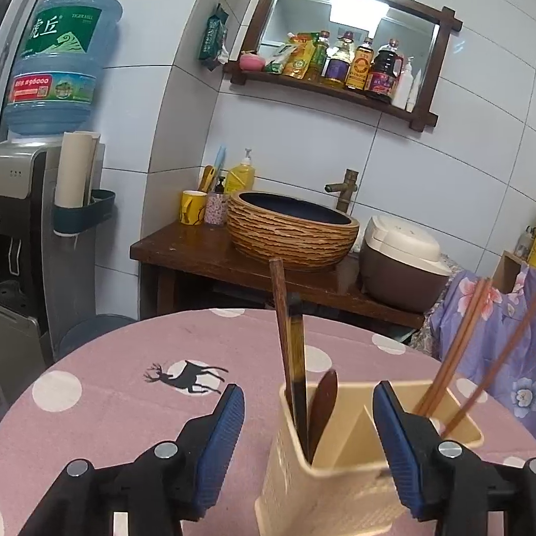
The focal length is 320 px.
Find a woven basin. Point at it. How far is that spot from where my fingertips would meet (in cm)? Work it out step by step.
Where the fingertips would meet: pixel (308, 390), depth ~ 13.1 cm
Woven basin: pixel (269, 226), depth ~ 72.8 cm
Forward = object depth - fingertip depth = 72.8 - 13.1 = 59.7 cm
Right of the fingertips ~ -9.3 cm
Down from the fingertips ~ -22.8 cm
Total distance = sqrt(forward**2 + right**2 + down**2) = sqrt(59.7**2 + (-9.3)**2 + (-22.8)**2) = 64.6 cm
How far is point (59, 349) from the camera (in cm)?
65.7
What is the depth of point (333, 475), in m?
0.15
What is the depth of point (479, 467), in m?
0.07
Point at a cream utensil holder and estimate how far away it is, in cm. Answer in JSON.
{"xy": [340, 499], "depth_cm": 17.0}
